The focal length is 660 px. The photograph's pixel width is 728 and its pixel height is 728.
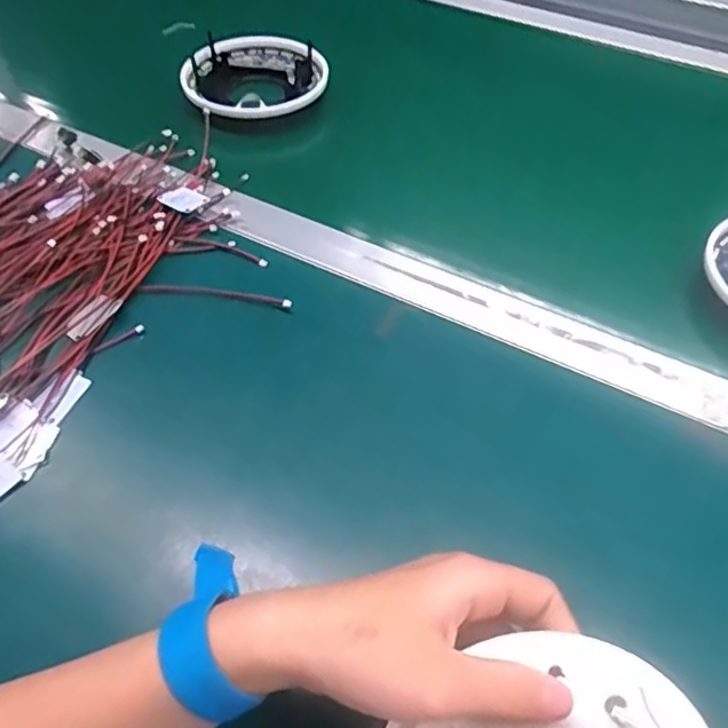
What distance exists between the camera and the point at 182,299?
0.451 metres

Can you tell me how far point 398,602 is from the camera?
0.233m

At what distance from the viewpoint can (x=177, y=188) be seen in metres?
0.513

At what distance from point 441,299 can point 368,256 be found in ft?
0.213

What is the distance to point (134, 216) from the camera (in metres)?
0.489

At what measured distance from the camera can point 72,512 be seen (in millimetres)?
363

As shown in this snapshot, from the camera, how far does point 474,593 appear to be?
9.39 inches

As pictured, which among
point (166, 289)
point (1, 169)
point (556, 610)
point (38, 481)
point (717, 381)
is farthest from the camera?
point (1, 169)

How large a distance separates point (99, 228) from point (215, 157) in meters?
0.116

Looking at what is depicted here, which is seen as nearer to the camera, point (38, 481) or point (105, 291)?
point (38, 481)

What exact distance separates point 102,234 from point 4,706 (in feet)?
1.068

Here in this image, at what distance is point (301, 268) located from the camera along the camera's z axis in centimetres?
46.4

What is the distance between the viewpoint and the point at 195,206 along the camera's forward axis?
49.9 centimetres

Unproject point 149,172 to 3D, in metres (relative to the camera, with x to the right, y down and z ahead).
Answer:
(-0.174, -0.156, 0.532)

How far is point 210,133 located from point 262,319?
19.9cm

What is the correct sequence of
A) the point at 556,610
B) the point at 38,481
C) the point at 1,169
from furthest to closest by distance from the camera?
the point at 1,169 → the point at 38,481 → the point at 556,610

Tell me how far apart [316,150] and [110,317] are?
25.3cm

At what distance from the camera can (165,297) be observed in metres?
0.450

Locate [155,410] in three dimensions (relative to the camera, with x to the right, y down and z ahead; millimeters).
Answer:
(-129, 29, 405)

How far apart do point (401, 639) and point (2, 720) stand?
0.147 m

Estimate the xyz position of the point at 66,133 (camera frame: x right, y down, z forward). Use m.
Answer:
(-0.246, -0.191, 0.542)

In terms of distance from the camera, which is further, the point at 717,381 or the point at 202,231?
the point at 202,231

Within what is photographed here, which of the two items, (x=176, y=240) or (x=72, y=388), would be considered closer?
(x=72, y=388)
